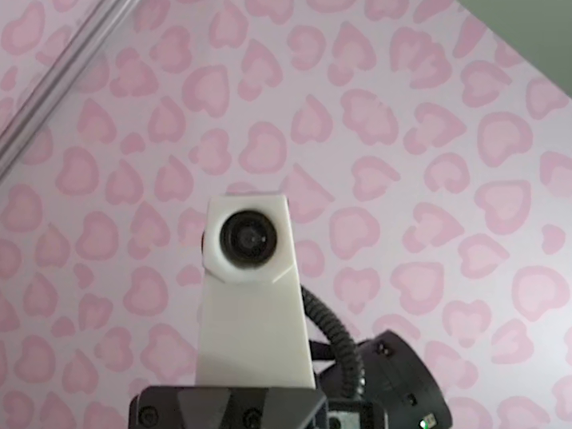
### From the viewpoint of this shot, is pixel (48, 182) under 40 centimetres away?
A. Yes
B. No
B.

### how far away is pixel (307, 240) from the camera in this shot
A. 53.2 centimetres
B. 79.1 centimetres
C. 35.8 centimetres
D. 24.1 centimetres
B.

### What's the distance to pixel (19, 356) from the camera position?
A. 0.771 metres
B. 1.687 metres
A.

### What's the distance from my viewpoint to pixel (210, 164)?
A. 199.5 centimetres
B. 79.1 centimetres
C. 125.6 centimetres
B.

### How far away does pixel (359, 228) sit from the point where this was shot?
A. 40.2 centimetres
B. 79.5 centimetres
B.

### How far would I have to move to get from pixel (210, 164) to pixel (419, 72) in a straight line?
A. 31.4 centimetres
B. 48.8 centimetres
A.

